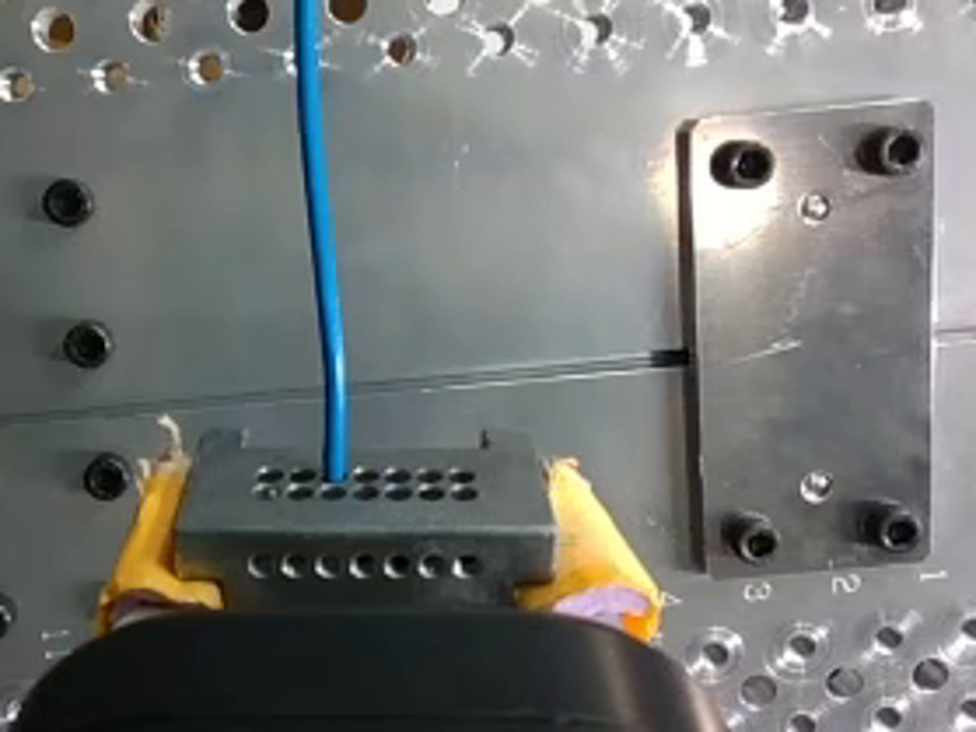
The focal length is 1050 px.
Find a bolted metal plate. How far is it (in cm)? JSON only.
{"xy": [809, 225], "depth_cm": 22.1}
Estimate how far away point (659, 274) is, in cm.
22.7
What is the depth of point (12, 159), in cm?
22.1
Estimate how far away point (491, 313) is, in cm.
22.8
